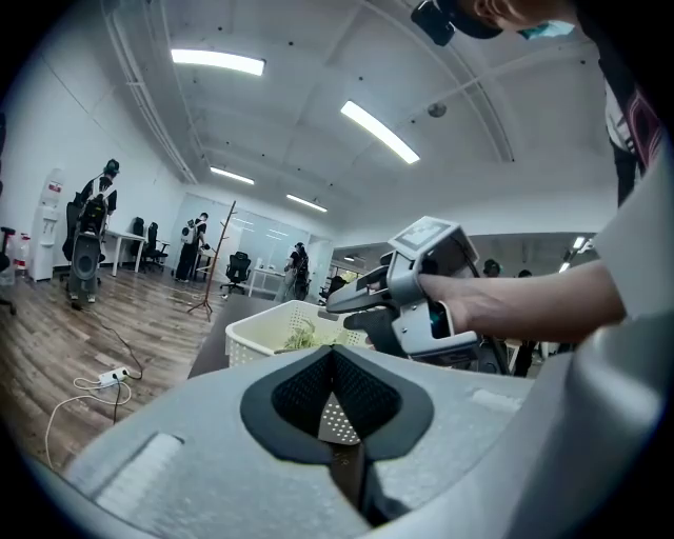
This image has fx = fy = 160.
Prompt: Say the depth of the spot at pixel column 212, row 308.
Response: 230.9cm.

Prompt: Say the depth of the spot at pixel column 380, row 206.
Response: 407.3cm.

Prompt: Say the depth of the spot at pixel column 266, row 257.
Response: 467.7cm.

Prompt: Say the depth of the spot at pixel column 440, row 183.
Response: 257.7cm.

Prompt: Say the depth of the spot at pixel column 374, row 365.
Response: 7.4cm.

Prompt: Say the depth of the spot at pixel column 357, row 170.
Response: 350.6cm.

